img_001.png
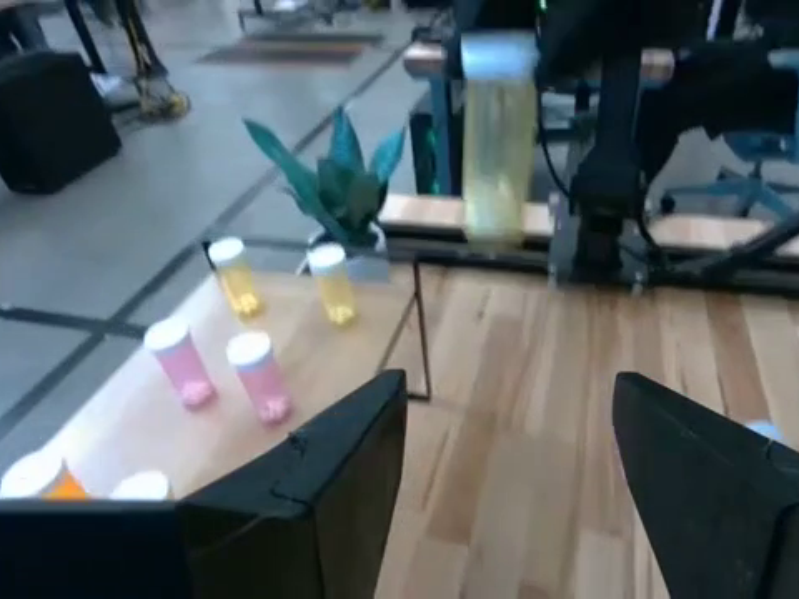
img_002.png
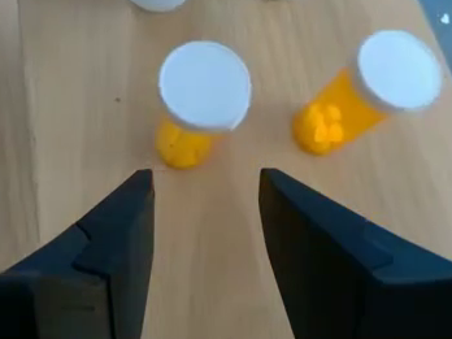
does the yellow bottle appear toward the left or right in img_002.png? right
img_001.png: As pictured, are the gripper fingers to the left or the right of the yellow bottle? right
